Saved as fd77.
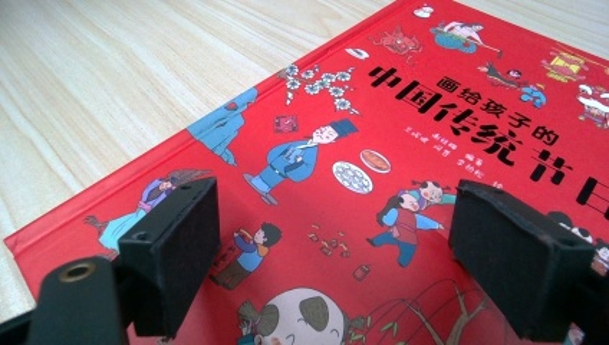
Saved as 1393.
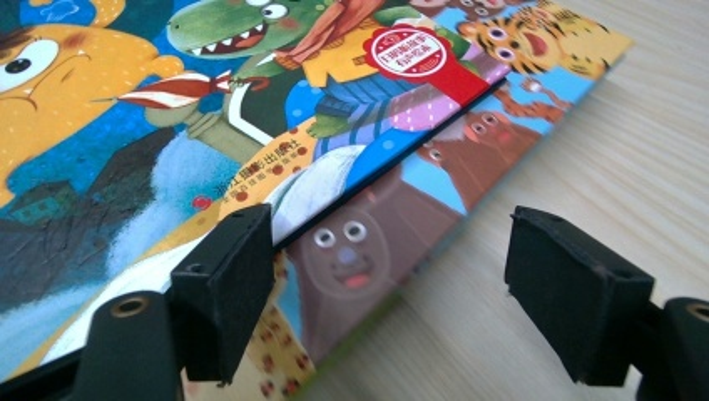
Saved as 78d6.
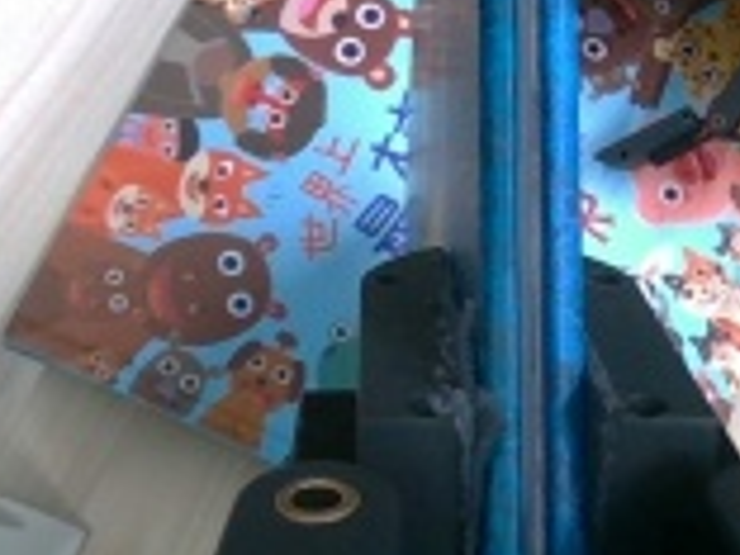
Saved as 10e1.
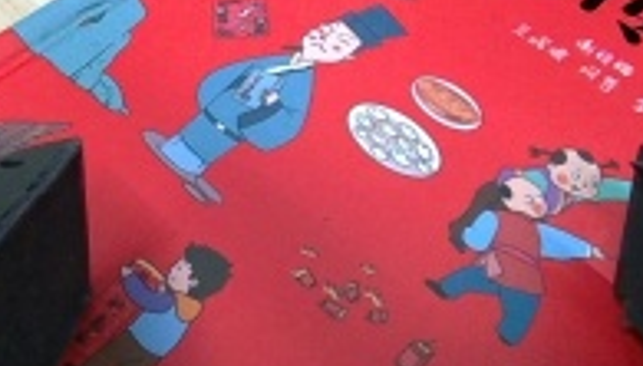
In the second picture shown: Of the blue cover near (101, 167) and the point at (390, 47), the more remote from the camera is the point at (390, 47).
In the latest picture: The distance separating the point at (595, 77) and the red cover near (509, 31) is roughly 1.7 cm.
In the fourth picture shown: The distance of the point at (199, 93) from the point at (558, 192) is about 6.0 cm.
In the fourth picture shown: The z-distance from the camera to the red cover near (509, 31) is 13.0 cm.
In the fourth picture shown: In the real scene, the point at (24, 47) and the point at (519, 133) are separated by 8.7 cm, point to point.
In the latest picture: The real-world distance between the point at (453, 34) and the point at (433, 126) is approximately 2.1 cm.
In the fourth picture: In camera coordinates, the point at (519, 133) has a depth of 11.9 cm.
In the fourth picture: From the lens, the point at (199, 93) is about 12.0 cm away.
